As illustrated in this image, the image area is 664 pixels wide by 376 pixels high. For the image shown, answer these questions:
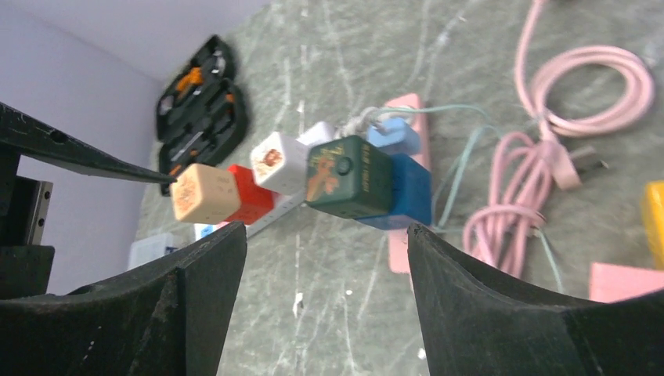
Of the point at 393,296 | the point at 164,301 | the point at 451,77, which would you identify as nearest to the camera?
the point at 164,301

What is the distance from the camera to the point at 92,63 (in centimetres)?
80.4

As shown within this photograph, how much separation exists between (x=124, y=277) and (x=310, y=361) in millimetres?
380

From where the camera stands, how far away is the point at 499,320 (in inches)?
2.53

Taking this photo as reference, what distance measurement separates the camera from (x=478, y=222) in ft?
0.964

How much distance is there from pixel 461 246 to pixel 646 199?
150 millimetres

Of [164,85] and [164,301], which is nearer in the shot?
[164,301]

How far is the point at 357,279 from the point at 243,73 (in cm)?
48.2

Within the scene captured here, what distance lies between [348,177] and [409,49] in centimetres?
26.3

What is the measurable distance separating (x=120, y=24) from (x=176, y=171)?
0.375 metres

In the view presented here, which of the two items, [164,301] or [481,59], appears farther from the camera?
[481,59]

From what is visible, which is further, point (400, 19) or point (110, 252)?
point (110, 252)

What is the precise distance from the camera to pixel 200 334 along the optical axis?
10.1 cm

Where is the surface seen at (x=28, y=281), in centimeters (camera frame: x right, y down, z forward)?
(-20.4, 6.3, 22.2)

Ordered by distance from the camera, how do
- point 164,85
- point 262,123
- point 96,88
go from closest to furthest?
point 262,123 < point 96,88 < point 164,85

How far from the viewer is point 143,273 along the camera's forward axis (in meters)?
0.087

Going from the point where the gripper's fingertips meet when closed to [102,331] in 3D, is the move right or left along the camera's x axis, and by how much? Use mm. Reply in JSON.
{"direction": "left", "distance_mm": 36}

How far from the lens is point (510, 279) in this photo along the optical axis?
86 mm

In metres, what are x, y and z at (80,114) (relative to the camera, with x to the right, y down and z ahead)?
(-0.584, -0.162, 0.760)

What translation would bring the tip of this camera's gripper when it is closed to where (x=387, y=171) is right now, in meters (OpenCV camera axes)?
(0.049, -0.031, 0.146)

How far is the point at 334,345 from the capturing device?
400 millimetres

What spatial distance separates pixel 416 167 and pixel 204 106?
1.716 ft

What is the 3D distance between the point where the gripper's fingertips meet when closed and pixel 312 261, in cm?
31.3

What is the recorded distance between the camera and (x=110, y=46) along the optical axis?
2.685 ft

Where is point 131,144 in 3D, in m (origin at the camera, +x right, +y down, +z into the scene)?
(-0.516, -0.104, 0.840)

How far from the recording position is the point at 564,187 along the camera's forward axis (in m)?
0.284

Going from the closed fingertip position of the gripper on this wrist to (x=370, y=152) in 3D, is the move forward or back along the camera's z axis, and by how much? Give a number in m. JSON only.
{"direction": "forward", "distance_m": 0.131}
